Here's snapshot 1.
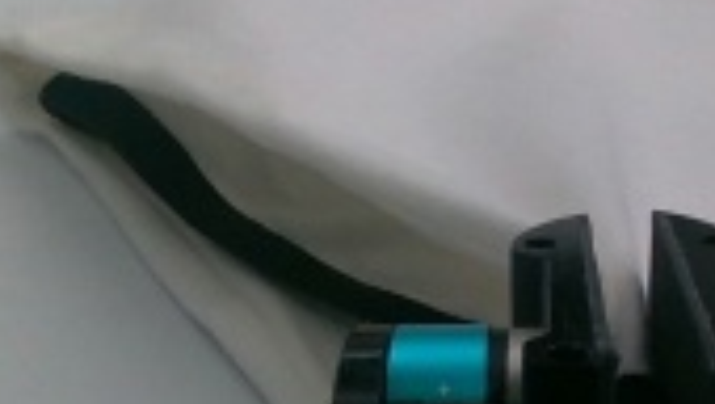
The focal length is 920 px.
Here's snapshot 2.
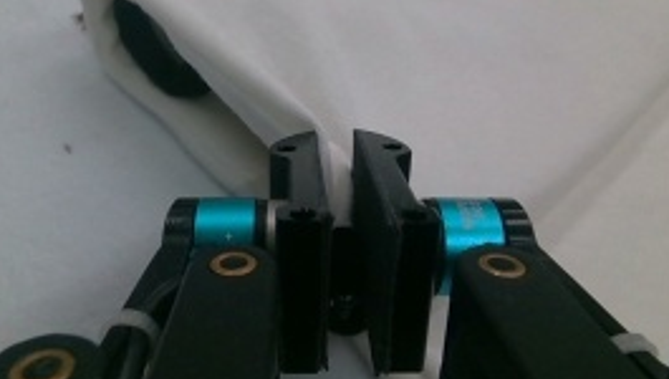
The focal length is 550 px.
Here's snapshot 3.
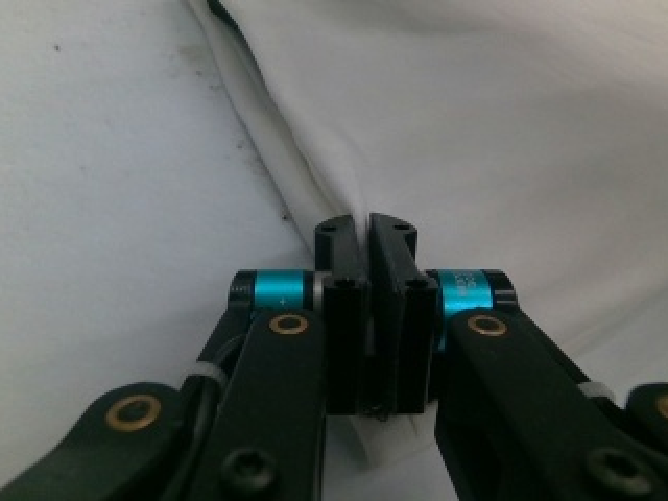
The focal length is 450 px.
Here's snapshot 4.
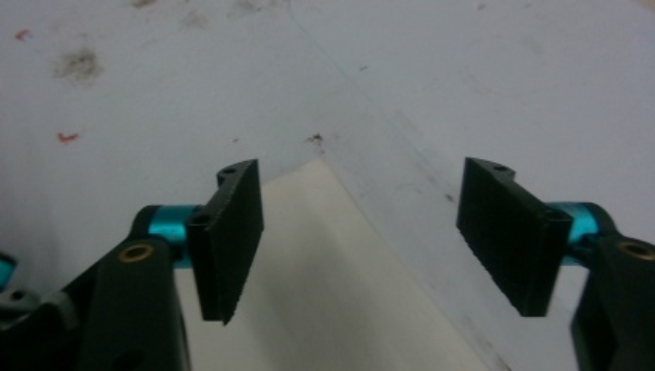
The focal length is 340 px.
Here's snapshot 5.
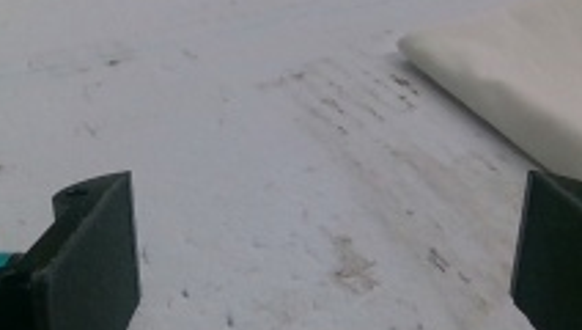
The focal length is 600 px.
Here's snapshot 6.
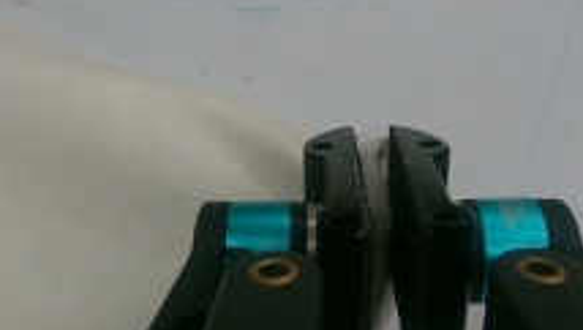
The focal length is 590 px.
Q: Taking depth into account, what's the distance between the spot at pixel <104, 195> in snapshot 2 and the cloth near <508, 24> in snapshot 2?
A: It comes to 147 mm.
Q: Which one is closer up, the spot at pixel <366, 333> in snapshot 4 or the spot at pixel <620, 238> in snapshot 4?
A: The spot at pixel <620, 238> in snapshot 4, I think.
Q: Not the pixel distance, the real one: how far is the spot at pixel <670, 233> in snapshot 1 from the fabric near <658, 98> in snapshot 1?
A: 119 mm or so.
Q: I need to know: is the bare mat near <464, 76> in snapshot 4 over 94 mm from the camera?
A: Yes.
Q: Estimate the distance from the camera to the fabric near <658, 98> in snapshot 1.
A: Estimated at 212 mm.
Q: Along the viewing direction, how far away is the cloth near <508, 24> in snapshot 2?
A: About 194 mm from the camera.
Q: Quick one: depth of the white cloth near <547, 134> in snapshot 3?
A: It's roughly 160 mm from the lens.
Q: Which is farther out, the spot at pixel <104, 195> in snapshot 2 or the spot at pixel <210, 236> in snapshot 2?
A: The farther one is the spot at pixel <104, 195> in snapshot 2.
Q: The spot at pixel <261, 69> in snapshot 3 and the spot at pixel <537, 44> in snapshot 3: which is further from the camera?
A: The spot at pixel <537, 44> in snapshot 3 is the more distant one.
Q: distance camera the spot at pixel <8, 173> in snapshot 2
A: It's 114 mm away.
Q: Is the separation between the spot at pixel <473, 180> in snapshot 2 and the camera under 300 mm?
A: Yes.
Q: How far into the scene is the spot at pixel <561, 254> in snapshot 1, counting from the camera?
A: Maybe 96 mm.
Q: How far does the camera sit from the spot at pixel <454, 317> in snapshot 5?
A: Roughly 176 mm.
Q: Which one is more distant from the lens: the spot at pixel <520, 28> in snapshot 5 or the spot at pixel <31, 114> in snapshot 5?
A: the spot at pixel <520, 28> in snapshot 5
